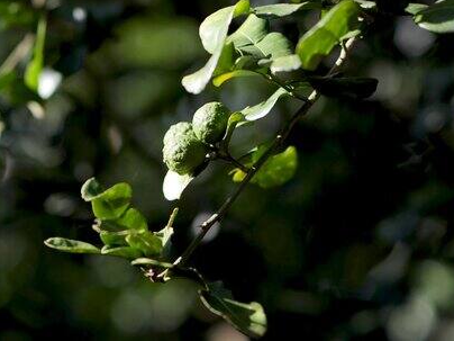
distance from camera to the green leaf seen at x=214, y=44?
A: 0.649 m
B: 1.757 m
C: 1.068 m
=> C
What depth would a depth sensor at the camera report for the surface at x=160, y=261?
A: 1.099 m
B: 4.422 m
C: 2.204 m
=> A
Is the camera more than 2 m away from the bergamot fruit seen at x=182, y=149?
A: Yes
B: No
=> B
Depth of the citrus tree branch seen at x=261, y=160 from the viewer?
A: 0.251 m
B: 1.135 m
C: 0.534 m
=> B
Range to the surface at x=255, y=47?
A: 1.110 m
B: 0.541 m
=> A
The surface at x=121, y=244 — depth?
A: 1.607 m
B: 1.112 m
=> B
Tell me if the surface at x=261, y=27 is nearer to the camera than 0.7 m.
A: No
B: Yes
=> A
